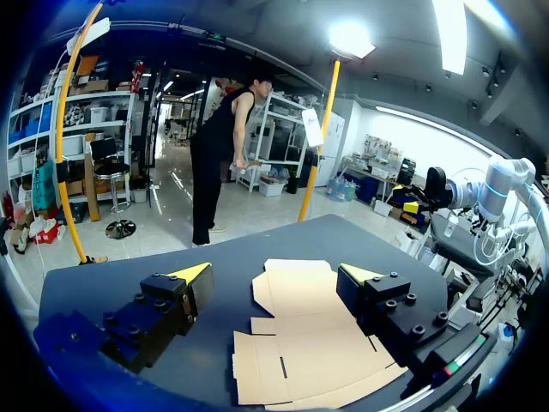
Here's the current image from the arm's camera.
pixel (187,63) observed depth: 94.3 in.
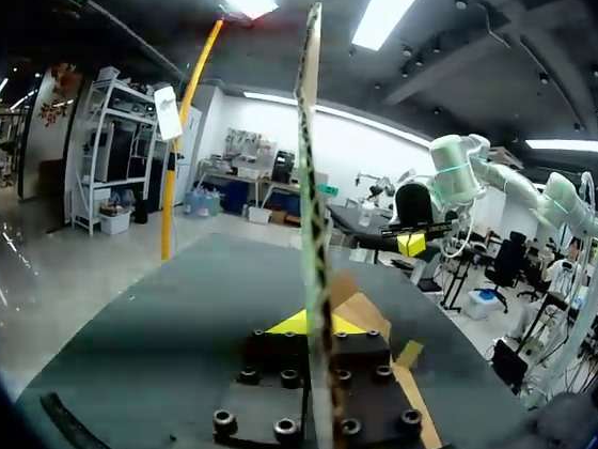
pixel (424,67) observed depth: 88.6 in.
